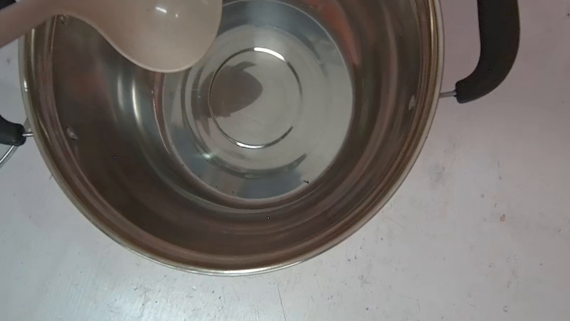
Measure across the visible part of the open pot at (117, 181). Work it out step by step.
Actual span ≈ 30.5 cm
Edge pixels: (21, 70), (508, 70)
Apparent span = 508 - 21 = 487 px
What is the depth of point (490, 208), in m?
0.34
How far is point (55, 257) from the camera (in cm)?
34.5
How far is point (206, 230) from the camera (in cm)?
26.5
